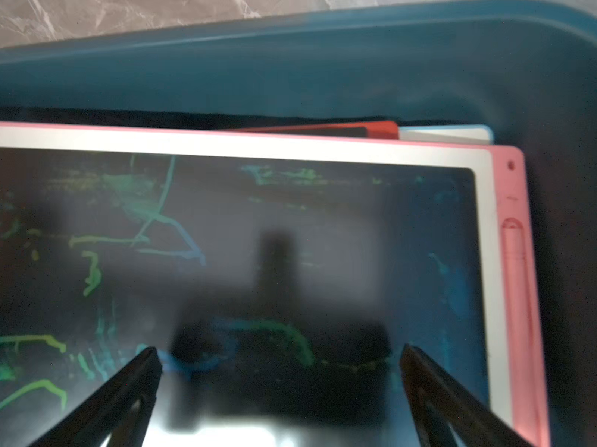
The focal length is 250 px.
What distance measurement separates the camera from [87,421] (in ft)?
0.20

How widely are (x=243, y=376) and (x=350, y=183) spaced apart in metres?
0.09

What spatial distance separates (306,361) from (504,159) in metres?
0.12

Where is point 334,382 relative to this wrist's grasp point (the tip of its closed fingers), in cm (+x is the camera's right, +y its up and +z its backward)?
(2.0, -1.1, -0.8)

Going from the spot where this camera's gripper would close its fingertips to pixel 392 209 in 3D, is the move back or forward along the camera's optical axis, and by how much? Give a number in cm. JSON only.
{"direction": "forward", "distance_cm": 1.8}

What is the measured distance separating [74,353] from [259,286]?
82mm

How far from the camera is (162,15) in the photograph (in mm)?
177

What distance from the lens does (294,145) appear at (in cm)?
11.6

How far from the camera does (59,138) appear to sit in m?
0.11

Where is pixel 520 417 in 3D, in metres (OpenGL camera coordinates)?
(0.085, -0.069, -0.104)

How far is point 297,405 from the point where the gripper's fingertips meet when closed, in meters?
0.02

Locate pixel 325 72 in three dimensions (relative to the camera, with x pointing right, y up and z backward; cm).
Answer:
(1.2, 6.3, -11.3)

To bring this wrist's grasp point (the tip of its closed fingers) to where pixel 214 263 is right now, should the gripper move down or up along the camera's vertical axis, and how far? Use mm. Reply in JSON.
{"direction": "up", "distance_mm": 32}

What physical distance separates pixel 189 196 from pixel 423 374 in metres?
0.11

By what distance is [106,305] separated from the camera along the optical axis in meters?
0.10

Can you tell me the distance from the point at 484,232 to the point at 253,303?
10.3 cm

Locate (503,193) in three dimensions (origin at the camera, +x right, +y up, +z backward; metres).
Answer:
(0.088, 0.012, -0.115)

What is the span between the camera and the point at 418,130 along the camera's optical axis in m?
0.14

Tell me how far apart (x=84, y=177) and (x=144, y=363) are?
85 mm

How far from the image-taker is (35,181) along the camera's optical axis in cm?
11.0

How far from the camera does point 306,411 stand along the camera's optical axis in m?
0.10

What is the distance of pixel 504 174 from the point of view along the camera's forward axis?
11.6cm
